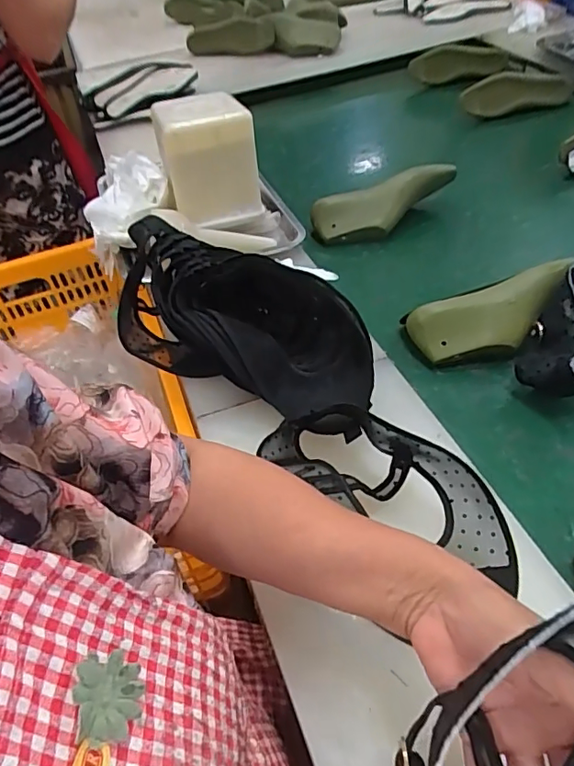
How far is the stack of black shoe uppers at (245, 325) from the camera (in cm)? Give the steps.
Edge pixels: (125, 278), (373, 378)
True span: about 32.6 cm
Apparent span = sqrt((373 - 125)^2 + (378 - 278)^2) = 267 px
Focal length: about 520 px
Distance = focal length * true span / apparent span = 520 * 32.6 / 267 = 63.5 cm
